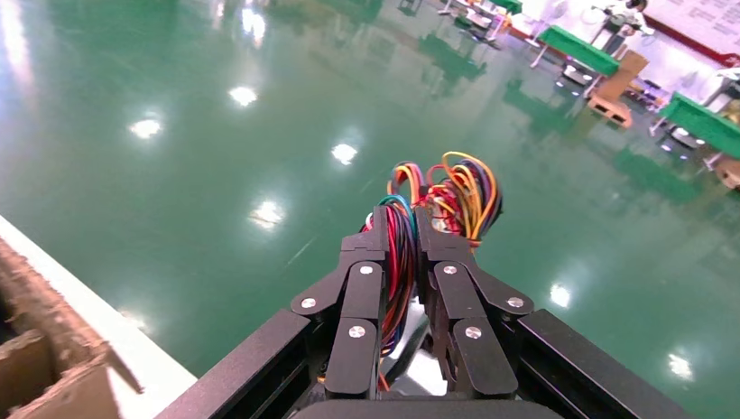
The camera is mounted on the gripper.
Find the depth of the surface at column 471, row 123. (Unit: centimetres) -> 298.5 cm
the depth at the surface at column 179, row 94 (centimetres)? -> 195.4 cm
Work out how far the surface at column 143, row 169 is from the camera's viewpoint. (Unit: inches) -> 60.8 in
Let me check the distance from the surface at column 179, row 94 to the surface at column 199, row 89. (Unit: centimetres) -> 12.0 cm
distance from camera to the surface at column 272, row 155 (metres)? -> 1.863 m
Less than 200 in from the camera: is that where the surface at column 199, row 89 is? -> yes
